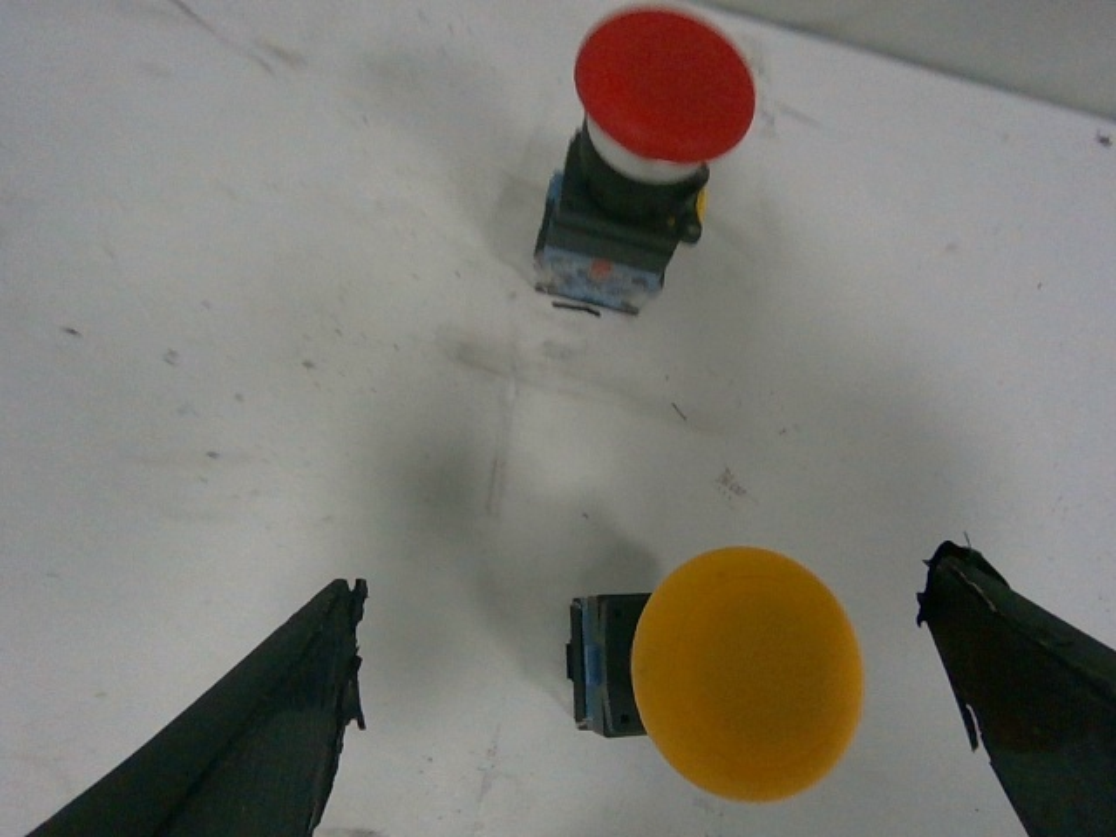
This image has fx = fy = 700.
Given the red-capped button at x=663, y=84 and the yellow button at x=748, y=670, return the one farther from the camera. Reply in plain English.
The red-capped button is the farther one.
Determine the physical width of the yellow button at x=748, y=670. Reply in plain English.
About 37 mm.
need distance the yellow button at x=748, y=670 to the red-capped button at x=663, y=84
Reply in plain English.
Close to 115 mm.
